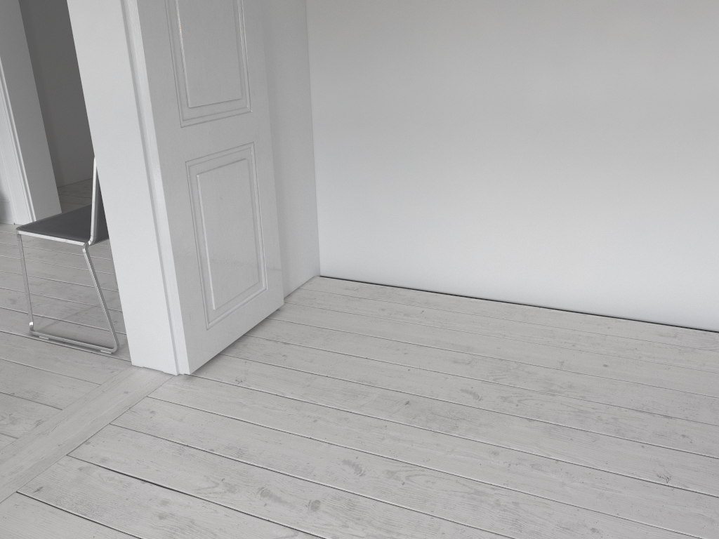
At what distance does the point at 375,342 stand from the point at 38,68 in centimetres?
410

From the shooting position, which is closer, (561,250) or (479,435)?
(479,435)

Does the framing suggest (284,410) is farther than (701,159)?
No

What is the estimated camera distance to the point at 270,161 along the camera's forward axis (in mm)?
2561

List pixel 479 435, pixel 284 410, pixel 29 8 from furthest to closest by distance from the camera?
pixel 29 8 > pixel 284 410 > pixel 479 435

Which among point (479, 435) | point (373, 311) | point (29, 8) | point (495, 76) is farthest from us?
point (29, 8)

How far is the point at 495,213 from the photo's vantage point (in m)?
2.76

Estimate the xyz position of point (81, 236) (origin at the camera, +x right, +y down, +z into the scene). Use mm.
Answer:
(-1086, -122, 2429)

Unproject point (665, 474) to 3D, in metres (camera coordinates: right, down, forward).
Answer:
(0.84, 0.57, 1.71)

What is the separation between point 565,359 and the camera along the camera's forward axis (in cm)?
232

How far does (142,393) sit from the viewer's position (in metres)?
2.18

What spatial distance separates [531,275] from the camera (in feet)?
9.14

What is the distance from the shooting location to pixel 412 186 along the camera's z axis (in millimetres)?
2877

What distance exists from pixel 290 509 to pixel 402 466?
0.34m

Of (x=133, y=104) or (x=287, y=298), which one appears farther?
(x=287, y=298)

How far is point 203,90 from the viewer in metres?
2.12

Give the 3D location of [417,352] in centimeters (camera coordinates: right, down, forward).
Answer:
(22, 33, 240)

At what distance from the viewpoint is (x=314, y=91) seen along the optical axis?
2919 mm

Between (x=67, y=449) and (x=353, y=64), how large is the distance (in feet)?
6.31

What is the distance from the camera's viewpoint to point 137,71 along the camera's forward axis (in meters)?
1.92

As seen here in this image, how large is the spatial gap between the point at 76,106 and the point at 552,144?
172 inches

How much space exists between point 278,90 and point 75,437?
5.17ft

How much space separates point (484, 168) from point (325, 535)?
5.65 ft
